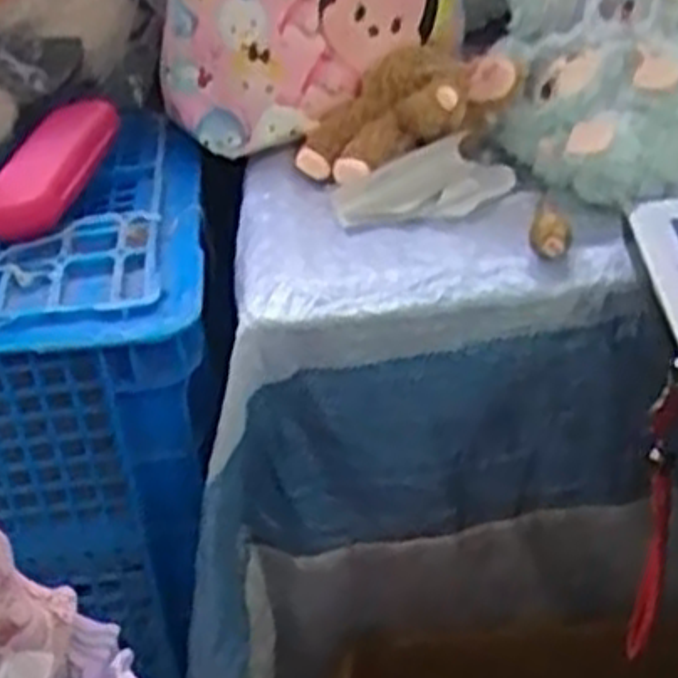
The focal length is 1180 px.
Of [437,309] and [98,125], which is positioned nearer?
[437,309]

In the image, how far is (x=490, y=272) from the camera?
2.012ft

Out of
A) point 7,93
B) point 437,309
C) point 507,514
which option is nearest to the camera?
point 437,309

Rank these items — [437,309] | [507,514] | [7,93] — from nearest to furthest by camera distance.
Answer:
[437,309] → [507,514] → [7,93]

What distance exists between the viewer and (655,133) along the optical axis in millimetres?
636

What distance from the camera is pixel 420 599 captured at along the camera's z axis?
68.0 cm

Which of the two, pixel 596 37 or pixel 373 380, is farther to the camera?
pixel 596 37

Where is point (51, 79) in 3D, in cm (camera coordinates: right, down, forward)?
(-18.2, -16.4, 74.1)

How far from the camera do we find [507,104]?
0.713 metres

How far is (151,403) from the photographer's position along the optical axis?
2.073 feet

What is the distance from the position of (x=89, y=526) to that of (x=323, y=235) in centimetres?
21.9

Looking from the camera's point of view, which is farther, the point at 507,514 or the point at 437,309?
the point at 507,514

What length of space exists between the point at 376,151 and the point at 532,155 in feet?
0.297

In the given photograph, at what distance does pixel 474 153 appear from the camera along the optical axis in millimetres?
728

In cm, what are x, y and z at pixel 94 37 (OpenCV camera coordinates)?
(-16.7, -20.6, 80.5)

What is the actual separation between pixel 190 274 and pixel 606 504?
0.264 m

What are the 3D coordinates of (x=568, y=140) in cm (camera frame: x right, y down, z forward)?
(12.4, -10.8, 65.3)

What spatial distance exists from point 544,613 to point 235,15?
401mm

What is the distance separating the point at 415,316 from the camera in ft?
1.977

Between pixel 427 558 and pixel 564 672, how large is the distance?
0.452ft

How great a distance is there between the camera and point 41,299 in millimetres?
639

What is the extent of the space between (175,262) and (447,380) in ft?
0.532

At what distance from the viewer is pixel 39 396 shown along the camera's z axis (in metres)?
0.626
